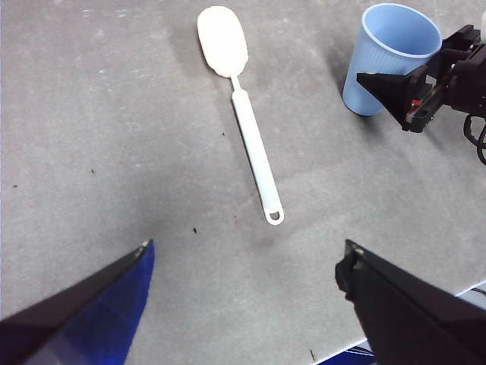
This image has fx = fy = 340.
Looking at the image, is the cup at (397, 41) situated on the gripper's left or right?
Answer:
Right.
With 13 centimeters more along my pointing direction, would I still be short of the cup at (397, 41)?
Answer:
Yes.
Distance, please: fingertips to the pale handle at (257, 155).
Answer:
About 253 millimeters.
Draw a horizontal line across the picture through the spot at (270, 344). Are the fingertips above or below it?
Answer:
Above.
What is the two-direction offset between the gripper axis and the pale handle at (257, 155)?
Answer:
Right: 9 millimeters and down: 33 millimeters.
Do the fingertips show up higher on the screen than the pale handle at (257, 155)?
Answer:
No.
